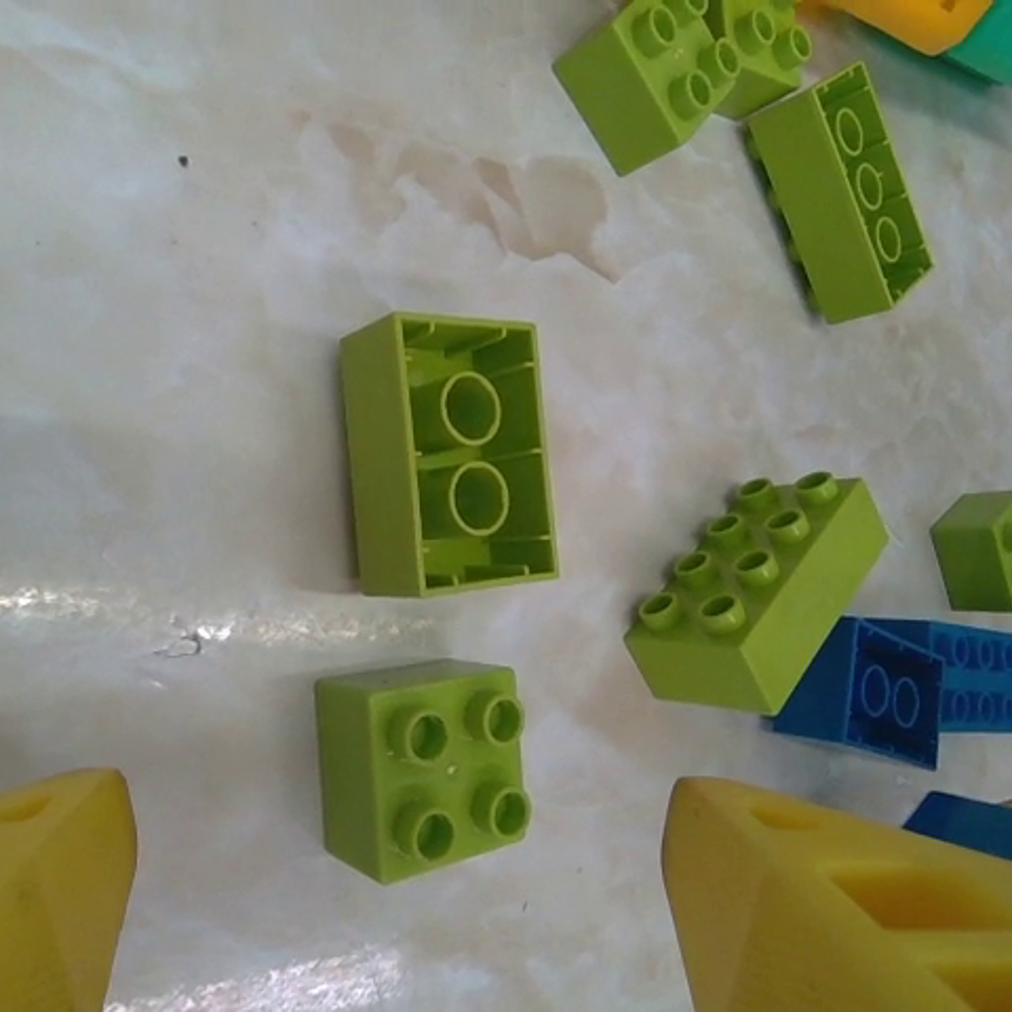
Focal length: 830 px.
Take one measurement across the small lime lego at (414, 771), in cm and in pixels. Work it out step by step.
Actual size ≈ 3.6 cm
Opposite edges: (321, 779), (521, 764)
Size in the image = √((521 − 321)² + (779 − 764)²) = 201 px
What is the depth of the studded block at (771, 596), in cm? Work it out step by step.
Actual size ≈ 3.5 cm
Opposite edges: (694, 546), (828, 633)
Size in the image = √((828 − 694)² + (633 − 546)²) = 160 px
Depth = focal length × actual size / size in the image = 830 × 3.5 / 160 = 18.2 cm
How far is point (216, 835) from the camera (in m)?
0.139
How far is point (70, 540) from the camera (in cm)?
13.0
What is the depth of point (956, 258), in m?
0.304
